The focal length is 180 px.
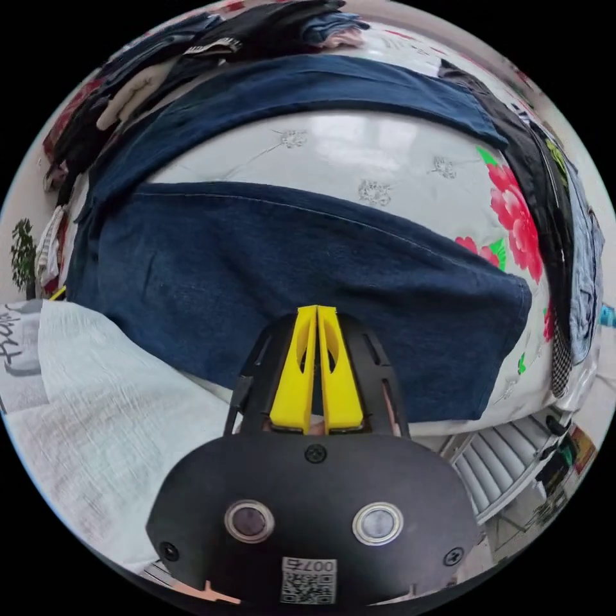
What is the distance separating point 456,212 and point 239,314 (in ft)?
0.841

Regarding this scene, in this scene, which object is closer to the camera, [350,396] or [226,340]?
[350,396]

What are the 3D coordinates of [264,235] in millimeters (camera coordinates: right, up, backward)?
(-43, 74, -157)

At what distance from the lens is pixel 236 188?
0.151 m

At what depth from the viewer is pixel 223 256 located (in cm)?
16.3

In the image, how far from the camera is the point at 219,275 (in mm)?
165

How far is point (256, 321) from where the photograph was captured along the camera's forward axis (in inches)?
6.52

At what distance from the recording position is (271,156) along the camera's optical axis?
5.89 inches

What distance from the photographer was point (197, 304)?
0.169 meters

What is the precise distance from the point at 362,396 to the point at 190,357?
0.190m

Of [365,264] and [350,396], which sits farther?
[365,264]

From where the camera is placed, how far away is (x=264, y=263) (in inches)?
6.32

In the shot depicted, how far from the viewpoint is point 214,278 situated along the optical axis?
166 mm

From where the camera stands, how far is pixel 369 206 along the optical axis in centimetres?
15.1

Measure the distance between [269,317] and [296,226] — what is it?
3.48 inches

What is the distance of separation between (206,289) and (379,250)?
172 mm

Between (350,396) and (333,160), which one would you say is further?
(333,160)

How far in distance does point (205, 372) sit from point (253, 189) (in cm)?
19.9

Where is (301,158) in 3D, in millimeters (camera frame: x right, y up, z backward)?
(-9, 164, -148)

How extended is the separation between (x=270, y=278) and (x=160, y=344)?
0.549ft

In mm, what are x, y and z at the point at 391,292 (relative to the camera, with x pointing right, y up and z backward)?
(72, 20, -149)
